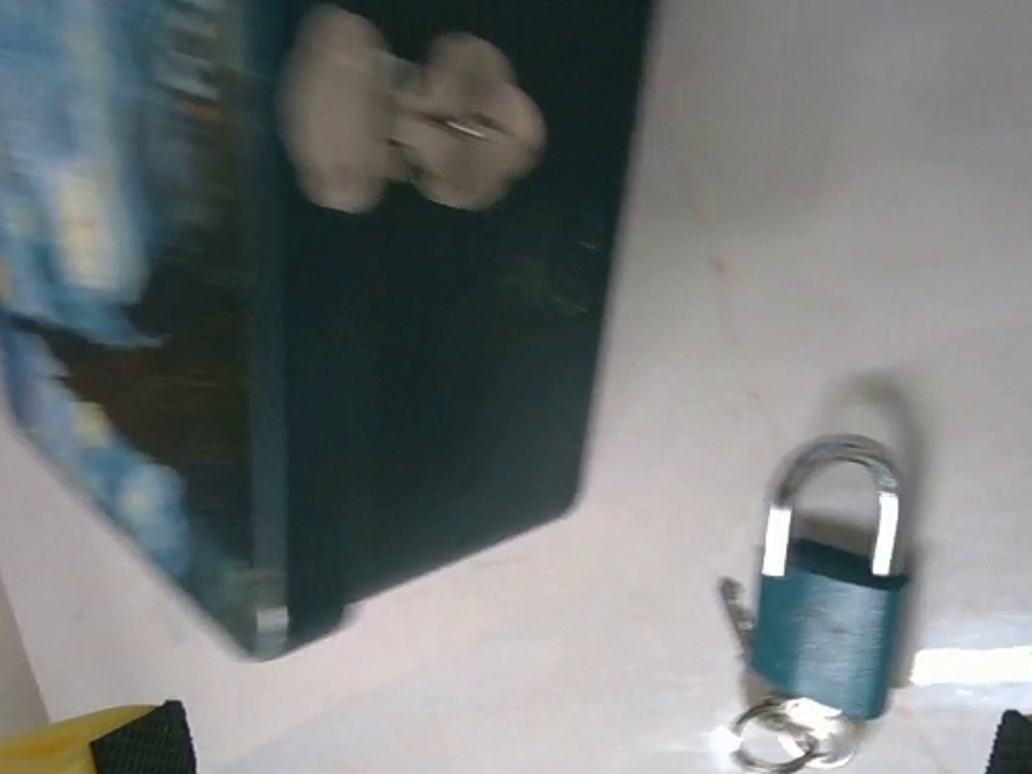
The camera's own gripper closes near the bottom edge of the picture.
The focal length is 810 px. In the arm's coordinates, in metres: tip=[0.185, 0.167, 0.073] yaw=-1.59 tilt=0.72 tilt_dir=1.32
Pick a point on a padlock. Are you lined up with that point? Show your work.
Padlock: pixel (832, 616)
Spot straight below the gripper: (811, 585)
Error right in the picture ~ 0.004 m
Error up in the picture ~ -0.005 m
Picture right, in the arm's axes = (cos(yaw), sin(yaw)) = (cos(-1.59), sin(-1.59)) = (-0.019, -1.000)
Picture up, in the arm's axes = (-sin(yaw), cos(yaw)) = (1.000, -0.019)
Move = error right * picture right + error up * picture up = 0.004 * (-0.019, -1.000) + (-0.005) * (1.000, -0.019) = (-0.005, -0.004) m
New position = tip + move = (0.185, 0.167) + (-0.005, -0.004) = (0.180, 0.163) m
Distance to move = sqrt((-0.005)**2 + (-0.004)**2) = 0.006 m
Lined up (within 0.02 m)? 0.006 < 0.02, so yes
